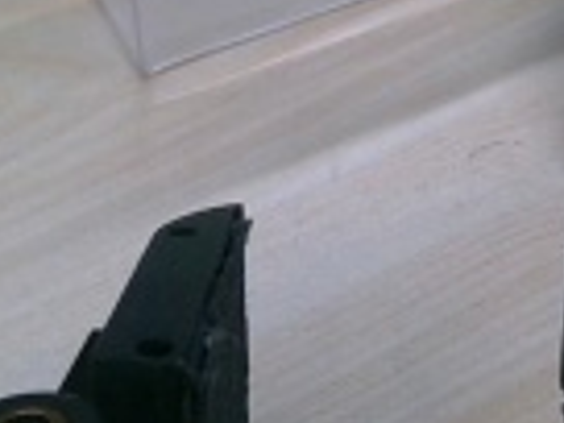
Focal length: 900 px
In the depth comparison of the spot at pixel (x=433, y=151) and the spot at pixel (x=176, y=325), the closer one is the spot at pixel (x=176, y=325).
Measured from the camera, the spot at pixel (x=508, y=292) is 16.6cm away.
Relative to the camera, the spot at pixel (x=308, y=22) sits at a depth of 19.9cm.
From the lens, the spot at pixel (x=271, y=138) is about 18.3cm away.
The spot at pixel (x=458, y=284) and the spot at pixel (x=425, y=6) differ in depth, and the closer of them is the spot at pixel (x=458, y=284).
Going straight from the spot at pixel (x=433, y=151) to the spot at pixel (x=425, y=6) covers 4.1cm.
